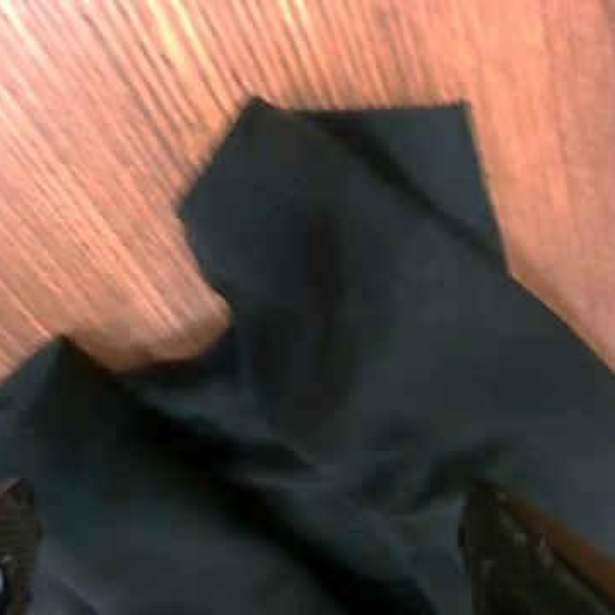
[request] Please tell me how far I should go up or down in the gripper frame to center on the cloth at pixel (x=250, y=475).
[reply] down 5.2 centimeters
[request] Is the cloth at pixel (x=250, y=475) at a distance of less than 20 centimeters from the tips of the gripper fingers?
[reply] yep
